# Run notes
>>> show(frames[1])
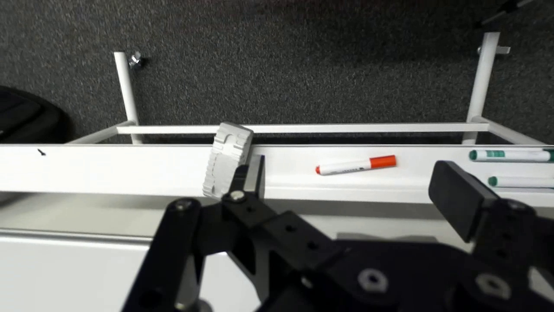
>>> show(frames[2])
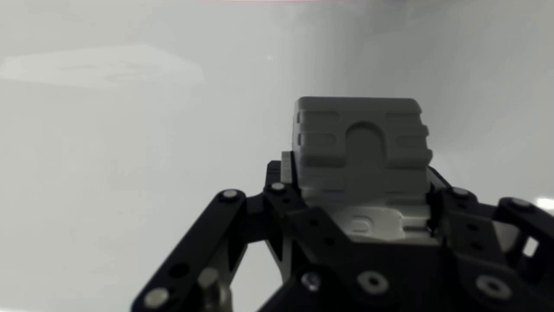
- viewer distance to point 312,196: 5.4 inches
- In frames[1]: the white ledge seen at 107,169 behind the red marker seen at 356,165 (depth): 3.9 inches
